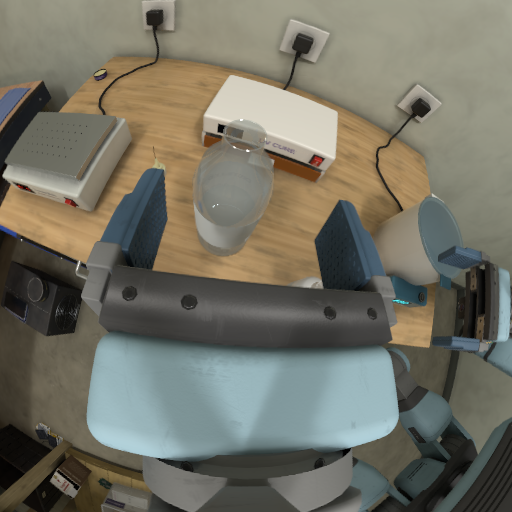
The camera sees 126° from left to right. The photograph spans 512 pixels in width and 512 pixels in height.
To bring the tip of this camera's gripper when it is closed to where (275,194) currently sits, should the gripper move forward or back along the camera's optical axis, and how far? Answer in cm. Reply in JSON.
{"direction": "forward", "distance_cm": 23.6}

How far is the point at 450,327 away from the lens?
4.274 ft

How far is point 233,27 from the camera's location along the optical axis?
0.319 m

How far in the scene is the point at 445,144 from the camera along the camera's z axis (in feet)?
1.420

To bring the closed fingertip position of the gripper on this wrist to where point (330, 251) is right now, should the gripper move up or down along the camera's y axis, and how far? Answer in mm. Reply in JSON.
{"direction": "down", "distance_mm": 25}

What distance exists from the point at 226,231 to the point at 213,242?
0.160 ft

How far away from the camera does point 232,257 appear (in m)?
0.327

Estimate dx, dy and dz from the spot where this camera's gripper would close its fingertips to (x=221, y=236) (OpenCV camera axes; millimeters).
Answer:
(-32, 7, 107)

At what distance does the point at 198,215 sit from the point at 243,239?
65 mm

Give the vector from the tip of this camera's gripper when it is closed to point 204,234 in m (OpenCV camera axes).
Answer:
(-0.054, 0.003, 0.126)

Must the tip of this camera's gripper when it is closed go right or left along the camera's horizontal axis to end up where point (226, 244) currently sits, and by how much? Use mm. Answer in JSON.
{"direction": "left", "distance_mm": 30}

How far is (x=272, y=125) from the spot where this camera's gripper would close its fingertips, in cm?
24.6

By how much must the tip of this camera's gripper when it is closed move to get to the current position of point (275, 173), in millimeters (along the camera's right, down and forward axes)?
(37, -112, 246)

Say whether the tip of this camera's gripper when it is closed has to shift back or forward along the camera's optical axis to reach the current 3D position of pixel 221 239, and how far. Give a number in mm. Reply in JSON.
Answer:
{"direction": "forward", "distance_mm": 116}

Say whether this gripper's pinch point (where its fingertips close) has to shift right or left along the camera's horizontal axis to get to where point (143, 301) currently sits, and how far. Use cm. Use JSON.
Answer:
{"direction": "left", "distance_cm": 2.8}

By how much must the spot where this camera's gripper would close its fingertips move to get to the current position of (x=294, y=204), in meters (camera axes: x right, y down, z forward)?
(0.066, -0.056, 0.239)

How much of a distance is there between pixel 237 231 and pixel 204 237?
6.1 cm

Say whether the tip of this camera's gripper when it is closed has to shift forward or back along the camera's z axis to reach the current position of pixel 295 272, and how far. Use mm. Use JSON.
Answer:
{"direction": "forward", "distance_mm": 213}

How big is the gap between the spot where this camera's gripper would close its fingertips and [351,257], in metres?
0.062

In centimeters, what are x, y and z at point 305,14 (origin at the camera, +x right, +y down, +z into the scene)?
(9.5, -46.3, 26.3)
